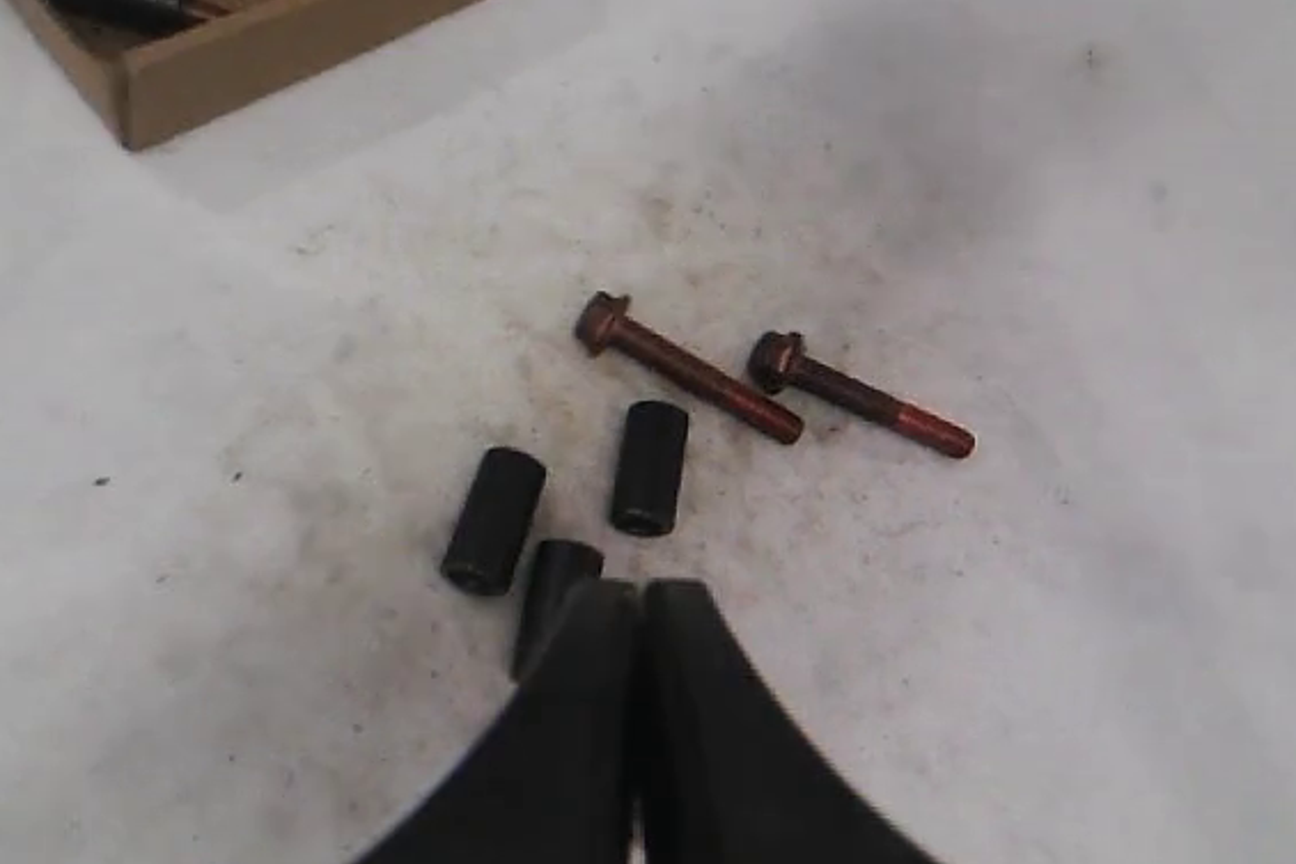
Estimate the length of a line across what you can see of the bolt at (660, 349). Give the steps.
Physical span ≈ 6.6 cm
Endpoints: (584, 314), (784, 406)
Span in pixels = √((784 − 584)² + (406 − 314)²) = 220 px
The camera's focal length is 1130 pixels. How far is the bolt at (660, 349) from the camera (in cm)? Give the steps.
Depth = focal length × physical span ÷ span in pixels = 1130 × 6.6 ÷ 220 = 33.9 cm
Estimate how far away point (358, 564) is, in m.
0.282
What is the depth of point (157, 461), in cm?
27.8
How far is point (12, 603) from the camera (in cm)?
25.5
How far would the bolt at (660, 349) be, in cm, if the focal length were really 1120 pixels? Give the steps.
Depth = focal length × physical span ÷ span in pixels = 1120 × 6.6 ÷ 220 = 33.6 cm
